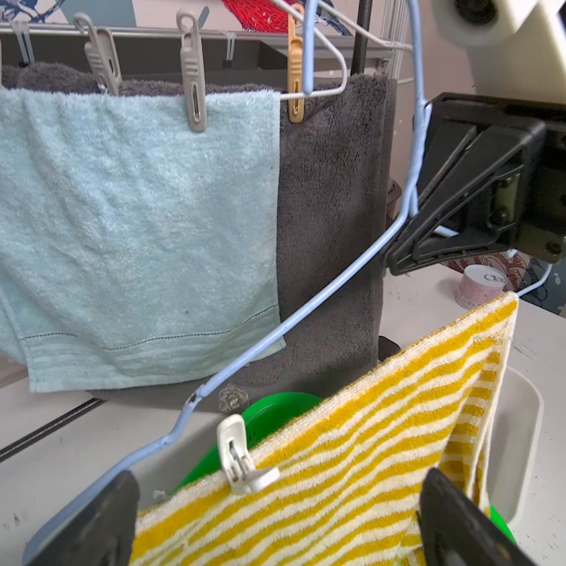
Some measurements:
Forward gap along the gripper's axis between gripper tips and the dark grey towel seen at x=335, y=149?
26.7 centimetres more.
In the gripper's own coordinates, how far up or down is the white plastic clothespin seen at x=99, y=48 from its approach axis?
The gripper should go 12.5 centimetres up.
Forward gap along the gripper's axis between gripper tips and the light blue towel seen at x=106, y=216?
21.7 centimetres more.
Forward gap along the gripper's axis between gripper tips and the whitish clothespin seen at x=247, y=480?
4.1 centimetres more.
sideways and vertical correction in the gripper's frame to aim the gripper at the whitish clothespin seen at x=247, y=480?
Move the gripper 1.4 centimetres left and 5.7 centimetres down.
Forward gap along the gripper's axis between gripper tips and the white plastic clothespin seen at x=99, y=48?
24.3 centimetres more.
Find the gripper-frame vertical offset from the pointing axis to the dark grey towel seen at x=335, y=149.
For the arm to point straight at the dark grey towel seen at x=335, y=149, its up/down shift in the tool frame is 5.6 centimetres up.
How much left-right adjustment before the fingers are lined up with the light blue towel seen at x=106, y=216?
Roughly 14.3 centimetres left.
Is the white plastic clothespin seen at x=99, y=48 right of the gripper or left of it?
My answer: left.
